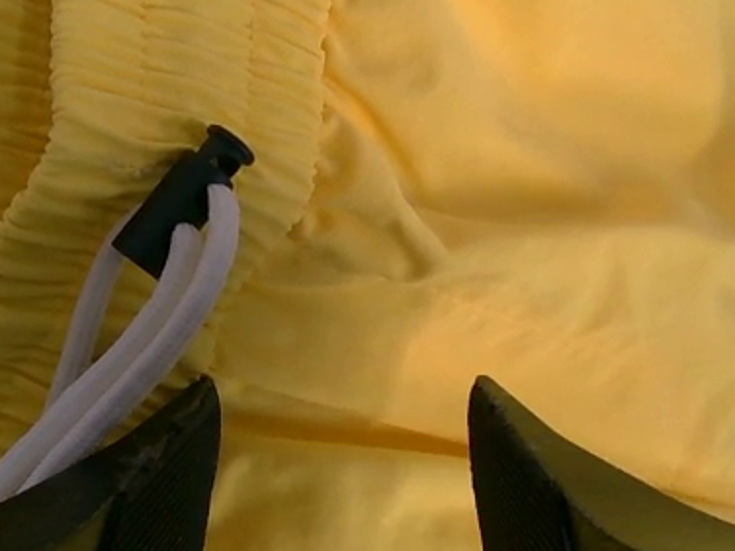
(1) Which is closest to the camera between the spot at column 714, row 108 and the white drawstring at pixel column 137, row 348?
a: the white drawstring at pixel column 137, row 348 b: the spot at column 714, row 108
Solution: a
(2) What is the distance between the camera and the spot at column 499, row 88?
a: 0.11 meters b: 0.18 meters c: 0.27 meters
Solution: b
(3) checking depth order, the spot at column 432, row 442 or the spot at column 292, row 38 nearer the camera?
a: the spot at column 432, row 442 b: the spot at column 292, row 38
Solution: b
